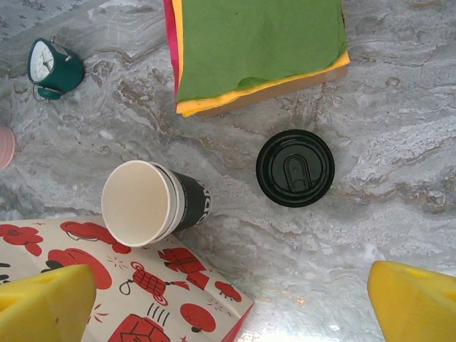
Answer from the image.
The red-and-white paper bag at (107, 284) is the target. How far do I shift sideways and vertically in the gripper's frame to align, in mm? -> left by 103, down by 113
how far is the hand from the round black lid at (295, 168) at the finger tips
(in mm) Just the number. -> 258
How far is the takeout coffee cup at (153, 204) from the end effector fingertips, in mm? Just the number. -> 208
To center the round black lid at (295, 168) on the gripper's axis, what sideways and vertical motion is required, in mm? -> right by 80, down by 68
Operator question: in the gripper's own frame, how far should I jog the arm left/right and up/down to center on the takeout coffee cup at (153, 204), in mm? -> left by 78, down by 80
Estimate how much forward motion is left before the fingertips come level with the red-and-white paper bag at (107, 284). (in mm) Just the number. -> 100
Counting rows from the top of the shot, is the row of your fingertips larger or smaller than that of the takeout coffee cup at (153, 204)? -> larger
